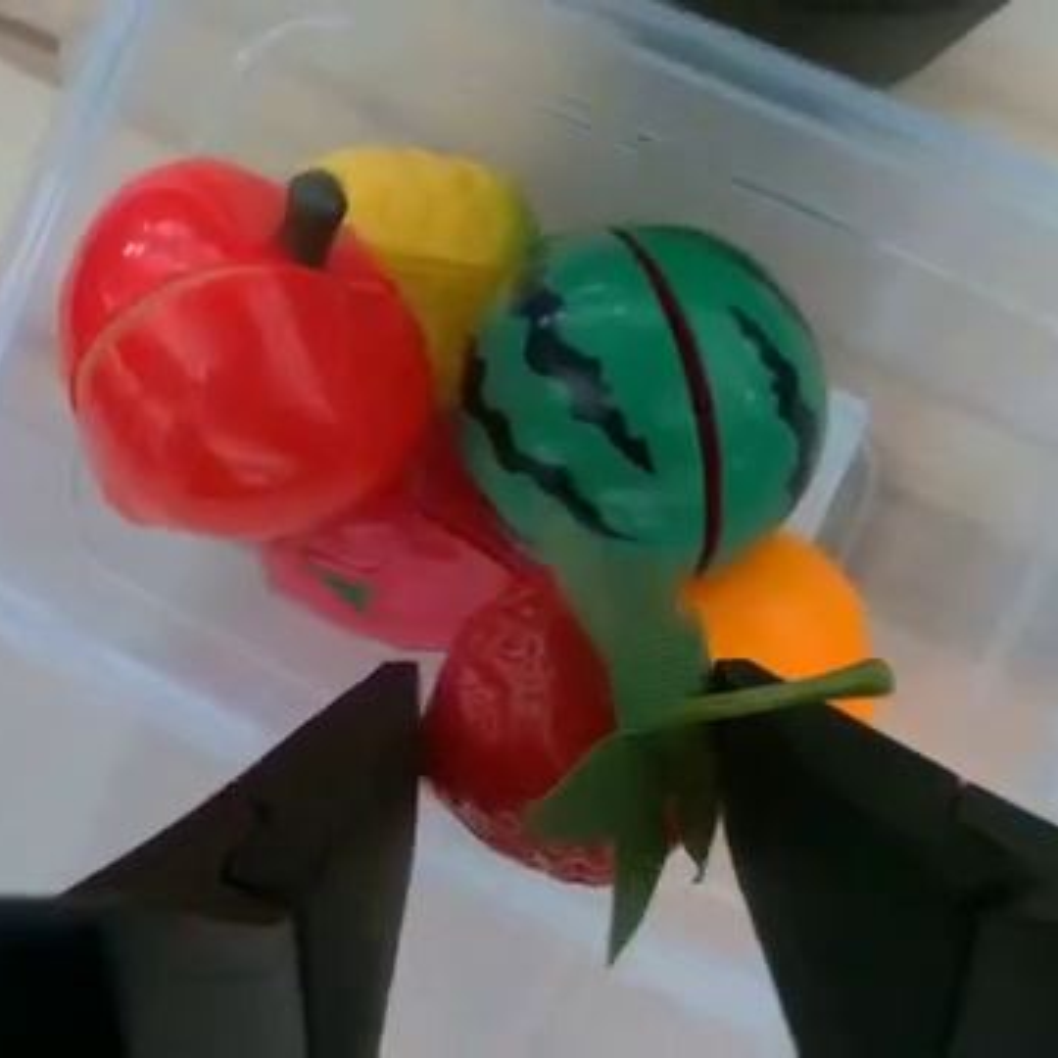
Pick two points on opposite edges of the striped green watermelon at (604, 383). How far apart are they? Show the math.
True size ≈ 5.7 cm
Endpoints: (470, 359), (823, 422)
Size in pixels = √((823 − 470)² + (422 − 359)²) = 359 px
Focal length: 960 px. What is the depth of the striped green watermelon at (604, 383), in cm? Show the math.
Depth = focal length × true size ÷ size in pixels = 960 × 5.7 ÷ 359 = 15.2 cm
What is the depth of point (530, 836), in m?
0.094
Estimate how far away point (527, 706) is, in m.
0.095
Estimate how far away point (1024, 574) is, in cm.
20.9
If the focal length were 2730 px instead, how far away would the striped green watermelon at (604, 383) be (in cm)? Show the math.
Depth = focal length × true size ÷ size in pixels = 2730 × 5.7 ÷ 359 = 43.3 cm
